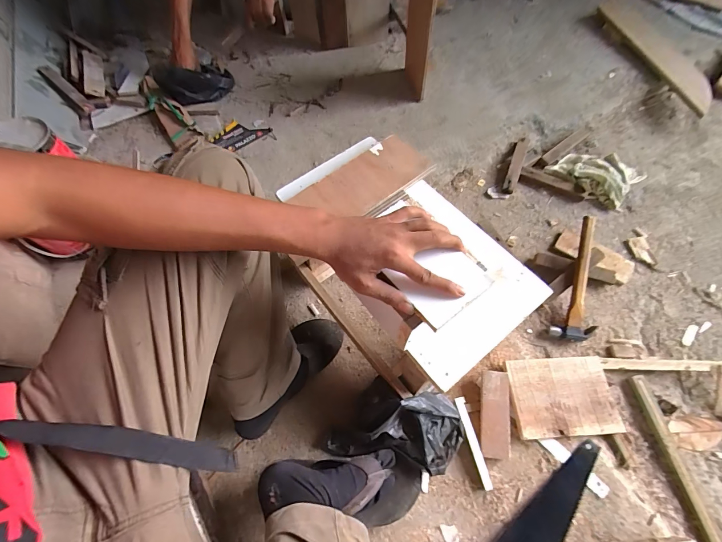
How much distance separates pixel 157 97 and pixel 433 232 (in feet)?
3.55

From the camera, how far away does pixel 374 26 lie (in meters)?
1.16

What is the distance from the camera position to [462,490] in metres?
0.60

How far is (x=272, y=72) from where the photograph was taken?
1165 mm

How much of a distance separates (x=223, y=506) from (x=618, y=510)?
27.37 inches

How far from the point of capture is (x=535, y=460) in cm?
61.6

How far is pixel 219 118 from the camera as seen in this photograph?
1.03 m

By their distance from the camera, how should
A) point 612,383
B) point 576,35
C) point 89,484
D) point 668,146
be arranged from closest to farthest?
point 89,484 → point 612,383 → point 668,146 → point 576,35

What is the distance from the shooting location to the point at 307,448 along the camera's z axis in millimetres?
646

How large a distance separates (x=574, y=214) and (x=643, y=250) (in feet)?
0.56

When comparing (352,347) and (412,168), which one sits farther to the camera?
(352,347)

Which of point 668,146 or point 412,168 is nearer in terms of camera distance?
point 412,168

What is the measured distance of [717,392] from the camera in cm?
66.3

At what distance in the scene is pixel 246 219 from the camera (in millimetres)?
323

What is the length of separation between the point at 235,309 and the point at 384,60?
42.65 inches

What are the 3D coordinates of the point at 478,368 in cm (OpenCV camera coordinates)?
(24.7, 20.6, 69.7)

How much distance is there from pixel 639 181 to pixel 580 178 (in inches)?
6.70

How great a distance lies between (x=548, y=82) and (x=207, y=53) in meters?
1.13

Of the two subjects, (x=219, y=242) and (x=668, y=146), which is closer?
(x=219, y=242)

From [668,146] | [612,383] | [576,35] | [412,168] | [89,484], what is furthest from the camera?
[576,35]

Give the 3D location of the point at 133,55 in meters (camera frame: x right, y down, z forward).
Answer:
(-0.806, -0.766, 1.173)

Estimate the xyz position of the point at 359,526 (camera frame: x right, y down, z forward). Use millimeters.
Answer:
(-2, 390, 505)

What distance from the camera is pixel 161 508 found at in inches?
12.09
